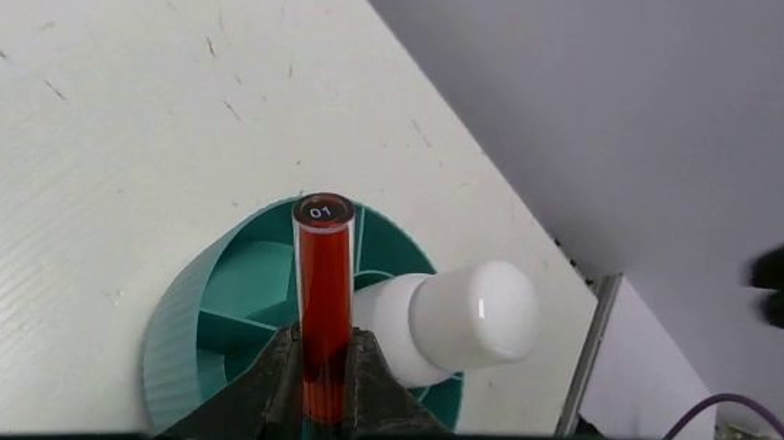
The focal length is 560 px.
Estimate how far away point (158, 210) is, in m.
0.317
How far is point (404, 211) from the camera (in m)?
0.434
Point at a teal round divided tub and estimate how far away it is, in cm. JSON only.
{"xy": [214, 319], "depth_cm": 23.0}
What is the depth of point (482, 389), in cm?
43.8
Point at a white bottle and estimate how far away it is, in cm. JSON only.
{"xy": [442, 323], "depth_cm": 18.6}
